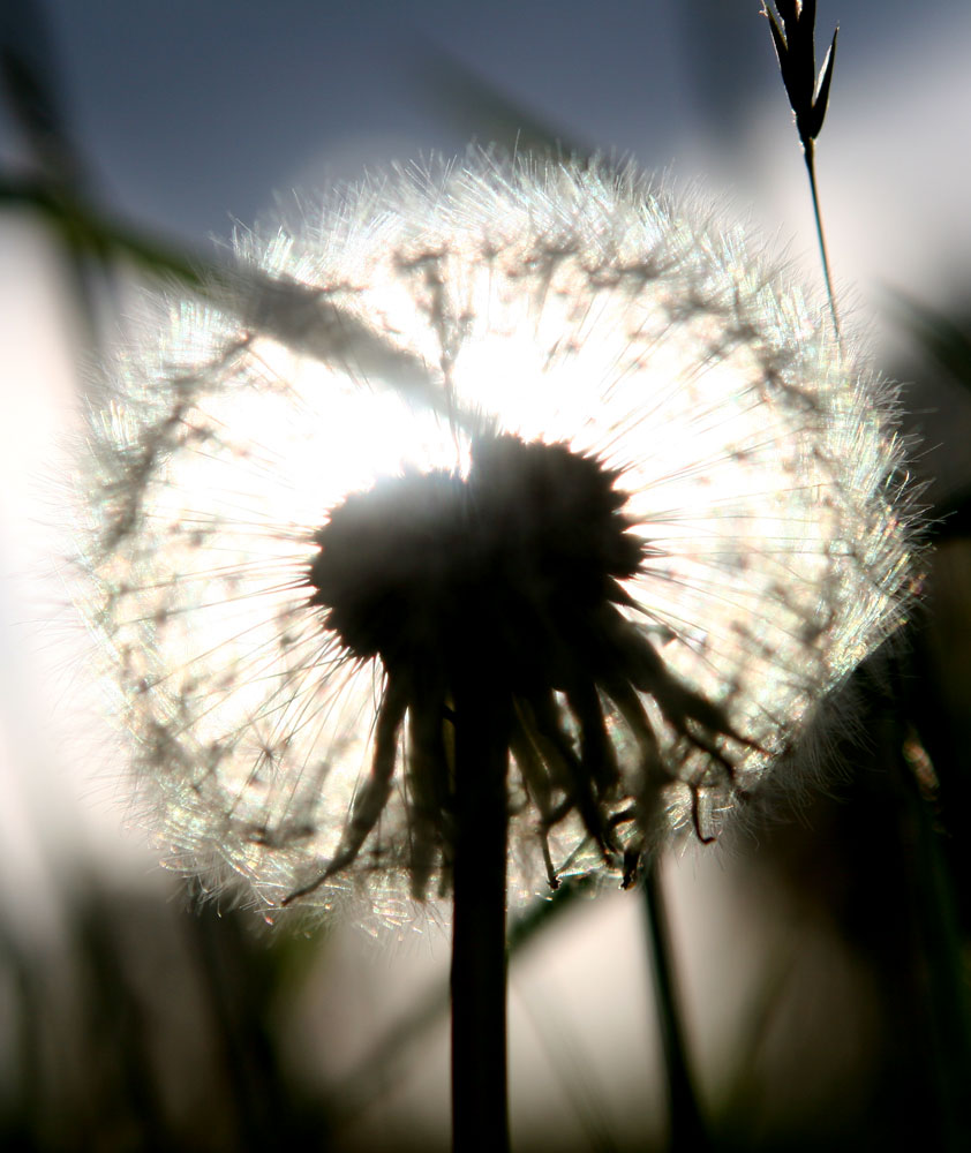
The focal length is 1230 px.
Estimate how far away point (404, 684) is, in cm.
6.4
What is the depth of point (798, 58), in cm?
5.5
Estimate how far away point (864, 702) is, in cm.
6.5
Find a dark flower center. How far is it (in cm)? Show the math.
Location: (480, 563)
Edges: (311, 597), (639, 540)
Apparent span = √((639 - 311)² + (597 - 540)²) = 333 px
Real span ≈ 1.7 cm
Depth = focal length × real span / apparent span = 1230 × 1.7 / 333 = 6.3 cm
